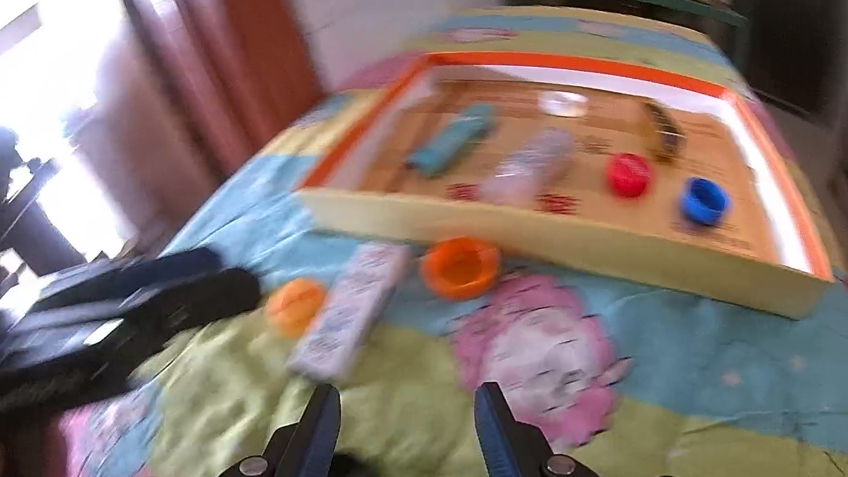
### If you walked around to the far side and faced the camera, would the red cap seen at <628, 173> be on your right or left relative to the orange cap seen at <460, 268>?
left

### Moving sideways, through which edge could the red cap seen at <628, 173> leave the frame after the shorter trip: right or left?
right

